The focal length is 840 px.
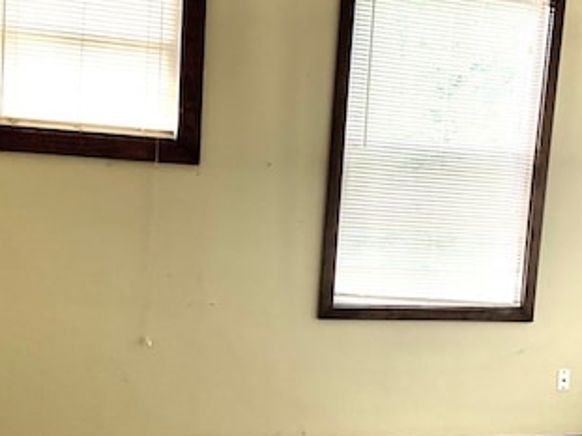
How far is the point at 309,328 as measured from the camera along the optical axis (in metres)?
3.94

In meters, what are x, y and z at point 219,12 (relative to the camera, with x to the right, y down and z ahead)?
(-0.31, -0.90, 3.70)

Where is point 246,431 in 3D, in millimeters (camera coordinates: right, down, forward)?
(-207, 994, 3908)

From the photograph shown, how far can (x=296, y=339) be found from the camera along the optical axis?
12.9ft

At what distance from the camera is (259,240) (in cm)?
385

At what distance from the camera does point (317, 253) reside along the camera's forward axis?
3916 mm

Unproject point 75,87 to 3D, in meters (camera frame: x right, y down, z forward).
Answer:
(-0.90, -0.55, 3.58)

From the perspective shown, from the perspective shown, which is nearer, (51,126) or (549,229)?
(51,126)

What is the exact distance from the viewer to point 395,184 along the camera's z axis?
3.99m

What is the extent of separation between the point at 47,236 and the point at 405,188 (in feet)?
5.37

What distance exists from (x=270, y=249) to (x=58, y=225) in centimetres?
93

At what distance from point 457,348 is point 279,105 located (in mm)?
1494

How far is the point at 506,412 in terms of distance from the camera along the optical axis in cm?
425

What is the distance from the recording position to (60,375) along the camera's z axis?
12.1 ft

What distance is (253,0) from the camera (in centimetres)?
374

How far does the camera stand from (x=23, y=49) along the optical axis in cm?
352

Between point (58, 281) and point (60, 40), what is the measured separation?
3.33ft

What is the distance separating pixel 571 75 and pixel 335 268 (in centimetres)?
153

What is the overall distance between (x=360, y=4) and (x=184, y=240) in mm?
1344
